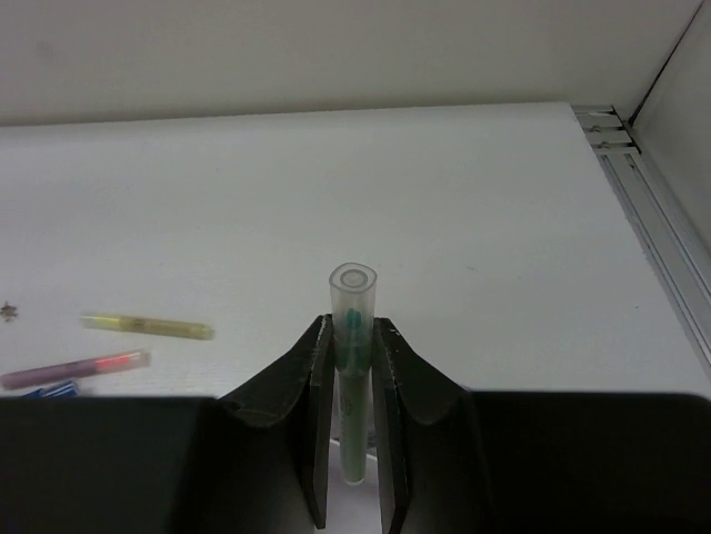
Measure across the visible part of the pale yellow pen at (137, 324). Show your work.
Actual size ≈ 12.5 cm
Edge pixels: (80, 318), (214, 333)
Apparent size = sqrt((214 - 80)^2 + (333 - 318)^2) = 135 px
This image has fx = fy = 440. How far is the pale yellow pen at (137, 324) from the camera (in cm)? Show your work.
Distance = focal length * actual size / apparent size = 440 * 12.5 / 135 = 40.7 cm
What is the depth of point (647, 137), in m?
0.562
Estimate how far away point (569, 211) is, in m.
0.455
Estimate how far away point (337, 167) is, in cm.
49.1
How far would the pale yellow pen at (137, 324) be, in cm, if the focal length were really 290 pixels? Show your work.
Distance = focal length * actual size / apparent size = 290 * 12.5 / 135 = 26.9 cm
